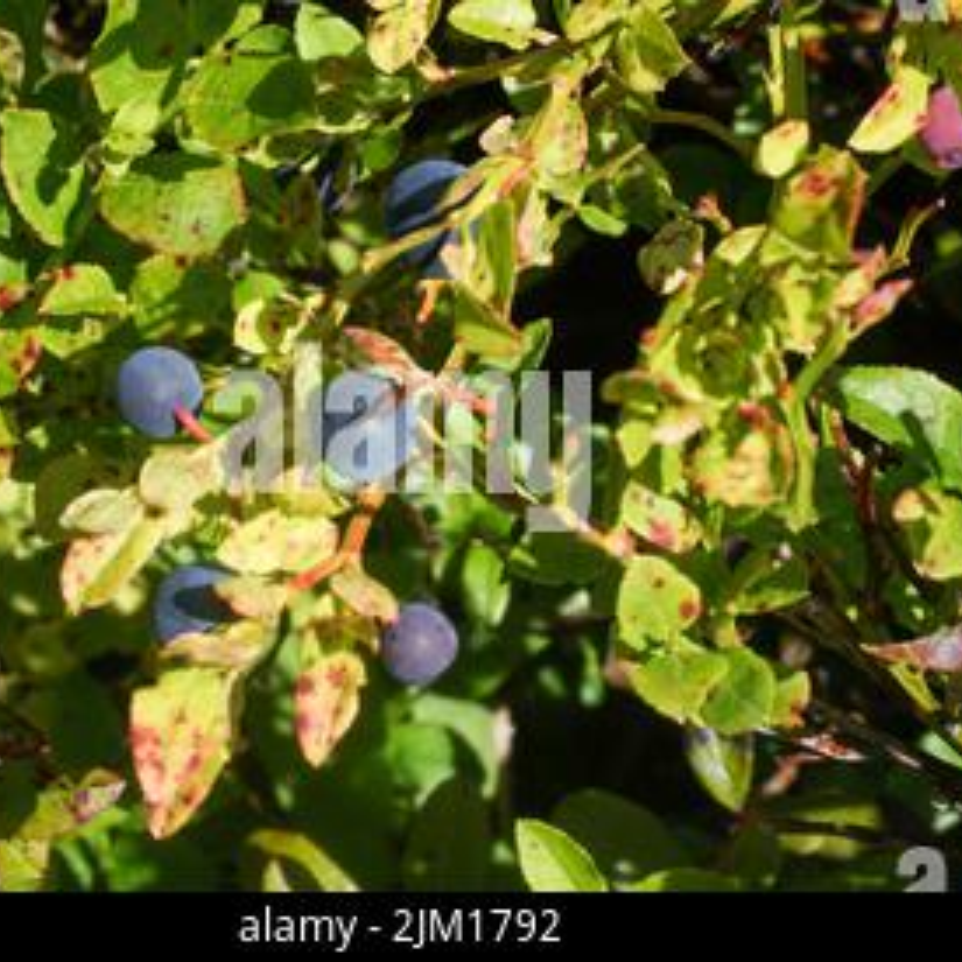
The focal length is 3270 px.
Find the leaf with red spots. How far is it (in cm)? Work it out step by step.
Location: (180, 743)
Edge pixels: (159, 837), (197, 669)
Apparent span = √((197 − 159)² + (837 − 669)²) = 172 px
Actual span ≈ 1.2 cm
Distance from the camera = focal length × actual span / apparent span = 3270 × 1.2 / 172 = 22.8 cm
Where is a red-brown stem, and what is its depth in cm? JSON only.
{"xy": [348, 543], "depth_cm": 22.8}
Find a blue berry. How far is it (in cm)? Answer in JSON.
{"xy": [365, 428], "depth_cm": 22.0}
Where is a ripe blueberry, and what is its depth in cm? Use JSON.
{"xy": [421, 208], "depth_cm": 23.7}
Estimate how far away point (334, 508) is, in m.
0.227
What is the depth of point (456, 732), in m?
0.326
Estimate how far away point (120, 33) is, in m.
0.240
